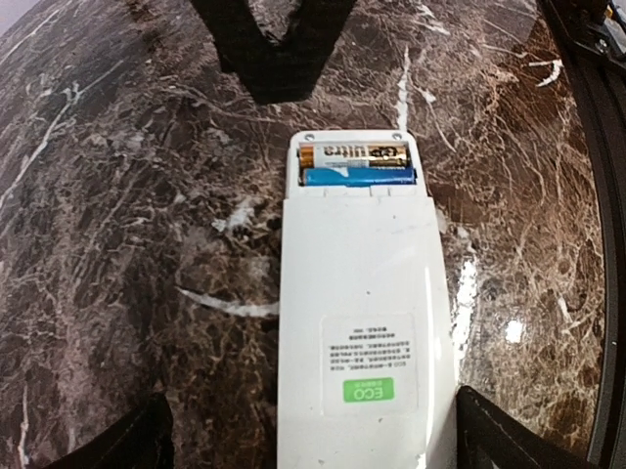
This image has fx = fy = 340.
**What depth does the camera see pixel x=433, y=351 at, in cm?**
Roughly 9.2 cm.

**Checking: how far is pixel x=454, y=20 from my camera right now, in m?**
Close to 0.192 m.

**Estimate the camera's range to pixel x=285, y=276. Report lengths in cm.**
About 10.7 cm.

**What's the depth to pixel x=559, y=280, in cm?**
It's 11.3 cm away.

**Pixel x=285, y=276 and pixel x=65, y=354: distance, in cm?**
Roughly 10.6 cm in a straight line.

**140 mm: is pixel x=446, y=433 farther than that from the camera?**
no

